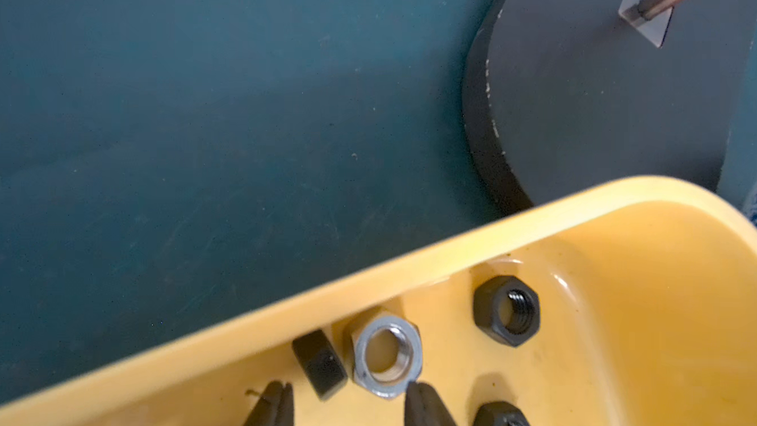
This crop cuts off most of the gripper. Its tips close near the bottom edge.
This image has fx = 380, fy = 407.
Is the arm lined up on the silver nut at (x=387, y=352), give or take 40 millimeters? Yes.
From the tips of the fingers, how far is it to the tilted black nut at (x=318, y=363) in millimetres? 27 millimeters.
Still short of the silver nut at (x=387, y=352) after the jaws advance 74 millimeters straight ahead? No.
